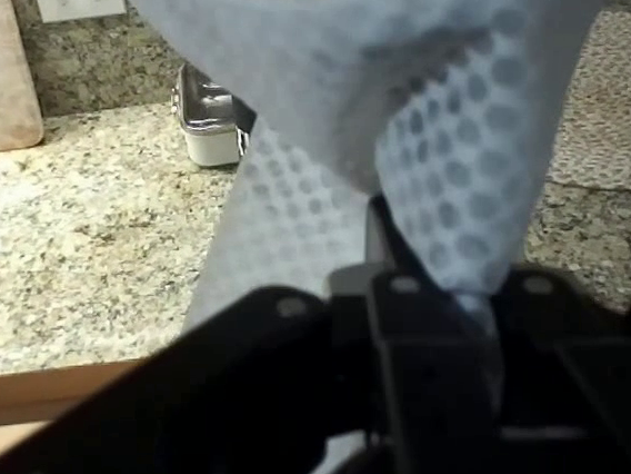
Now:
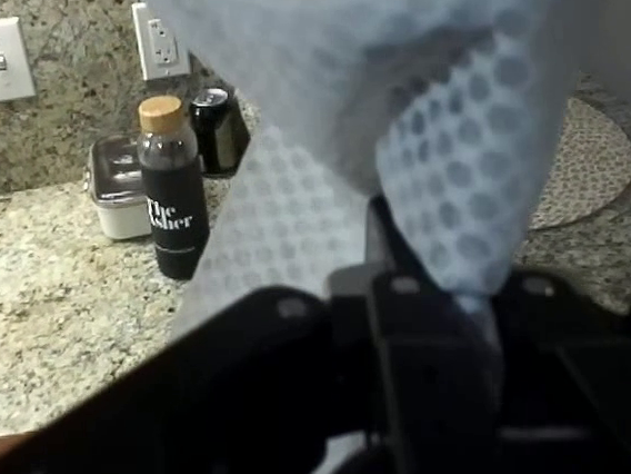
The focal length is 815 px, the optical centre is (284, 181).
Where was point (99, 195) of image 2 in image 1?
[187, 120]
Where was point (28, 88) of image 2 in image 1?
[118, 5]
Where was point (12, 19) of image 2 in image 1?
out of view
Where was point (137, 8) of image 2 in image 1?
out of view
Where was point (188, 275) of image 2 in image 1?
hidden
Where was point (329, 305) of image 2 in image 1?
on the gripper
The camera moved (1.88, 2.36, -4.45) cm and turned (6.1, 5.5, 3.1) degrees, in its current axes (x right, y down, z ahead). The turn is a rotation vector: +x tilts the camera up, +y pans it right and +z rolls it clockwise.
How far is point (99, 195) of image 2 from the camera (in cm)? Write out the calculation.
Same point in image 1: (187, 120)
Lens distortion: small
With the camera's turn undone = (187, 120) rotated by (-6.1, -5.5, -3.1) degrees = (106, 214)
Disparity in y = 214 - 195 = 19 px
Pixels from centre = 214 - 181 = 33 px
Depth = (focal length · move down - pixels from centre · move ahead) / disparity = (815 · 2.36 - 33 · (-4.45)) / 19 = (1923.4 - (-146.85)) / 19 = 2070.25 / 19 = 109.0 cm
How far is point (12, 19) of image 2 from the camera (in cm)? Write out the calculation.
Same point in image 1: out of view, so can't triangulate
Depth ≈ 111.2 cm
